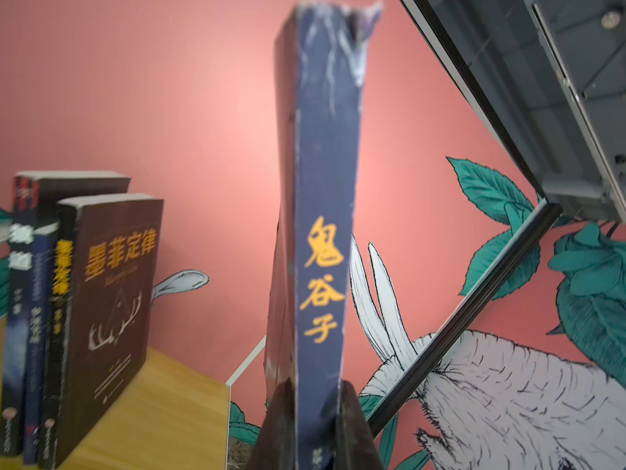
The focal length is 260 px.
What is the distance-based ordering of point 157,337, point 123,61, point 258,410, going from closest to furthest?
point 123,61 → point 157,337 → point 258,410

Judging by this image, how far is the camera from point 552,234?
27.30 inches

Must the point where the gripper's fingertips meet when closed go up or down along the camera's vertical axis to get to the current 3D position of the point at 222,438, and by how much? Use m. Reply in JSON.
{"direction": "down", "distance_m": 0.206}

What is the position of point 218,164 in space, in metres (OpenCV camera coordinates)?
(-0.185, -0.127, 0.512)

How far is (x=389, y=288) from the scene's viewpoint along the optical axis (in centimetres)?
68.1

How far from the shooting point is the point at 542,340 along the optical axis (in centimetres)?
57.1

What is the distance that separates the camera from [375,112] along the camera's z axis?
0.58m

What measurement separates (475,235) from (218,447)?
28.31 inches

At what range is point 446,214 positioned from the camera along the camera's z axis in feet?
2.22

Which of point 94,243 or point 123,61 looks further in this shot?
point 123,61

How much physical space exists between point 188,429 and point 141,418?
59 millimetres

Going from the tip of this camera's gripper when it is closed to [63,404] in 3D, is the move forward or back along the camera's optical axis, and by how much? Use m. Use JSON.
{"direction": "forward", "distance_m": 0.114}

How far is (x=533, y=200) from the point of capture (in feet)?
2.37

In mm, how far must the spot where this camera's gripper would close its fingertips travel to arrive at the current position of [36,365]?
233

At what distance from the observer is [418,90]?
1.958 feet

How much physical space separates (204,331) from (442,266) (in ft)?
2.01

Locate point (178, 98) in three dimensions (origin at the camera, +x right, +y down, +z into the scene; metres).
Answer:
(-0.238, -0.225, 0.470)

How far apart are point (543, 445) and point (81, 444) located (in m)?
0.71

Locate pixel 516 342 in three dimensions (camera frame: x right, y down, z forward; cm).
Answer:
(47.1, 23.3, 60.6)

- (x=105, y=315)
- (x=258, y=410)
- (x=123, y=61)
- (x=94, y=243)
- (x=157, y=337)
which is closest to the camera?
(x=94, y=243)

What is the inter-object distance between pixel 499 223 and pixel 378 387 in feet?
1.75

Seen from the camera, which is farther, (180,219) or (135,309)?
(180,219)

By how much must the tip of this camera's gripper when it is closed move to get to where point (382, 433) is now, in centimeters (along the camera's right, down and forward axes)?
(19.5, 46.4, 63.0)

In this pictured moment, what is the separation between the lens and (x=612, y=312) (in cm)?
51.1

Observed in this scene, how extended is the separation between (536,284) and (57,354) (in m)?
0.87

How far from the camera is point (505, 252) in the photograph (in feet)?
2.39

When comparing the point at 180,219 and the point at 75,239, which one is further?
the point at 180,219
